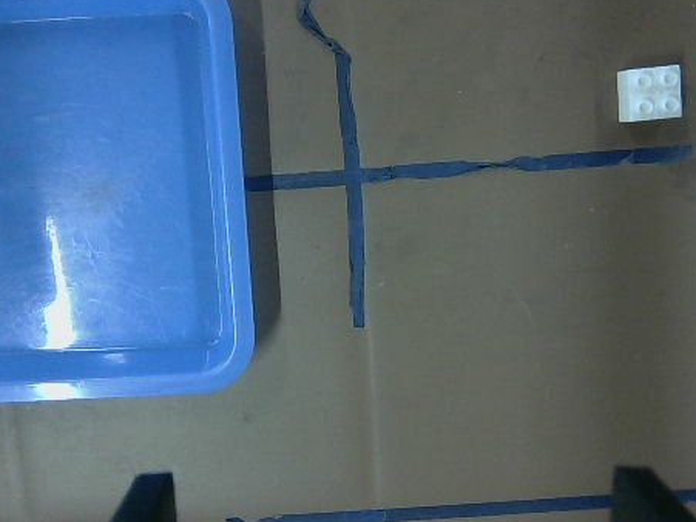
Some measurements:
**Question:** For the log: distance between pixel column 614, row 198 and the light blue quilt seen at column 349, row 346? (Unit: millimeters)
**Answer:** I don't see any light blue quilt in this image.

**Question:** Can the camera see the tray right now?
**Answer:** yes

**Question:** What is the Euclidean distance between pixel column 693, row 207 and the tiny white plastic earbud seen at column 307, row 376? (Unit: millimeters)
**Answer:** I can't see the tiny white plastic earbud here.

